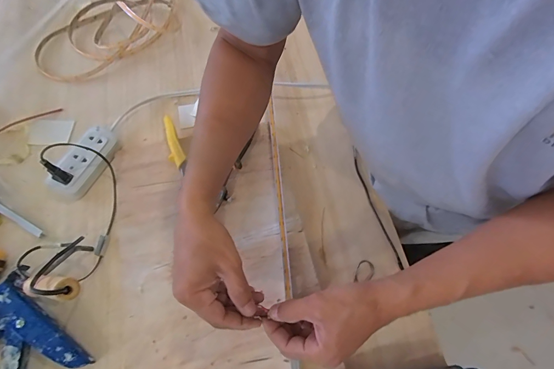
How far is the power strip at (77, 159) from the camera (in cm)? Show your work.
Endpoints: (110, 129), (57, 194)
Physical span ≈ 13.0 cm
Span in pixels = sqrt((110 - 57)^2 + (194 - 129)^2) = 84 px
Focal length ≈ 310 px
Distance from the camera = focal length * physical span / span in pixels = 310 * 13.0 / 84 = 48.0 cm
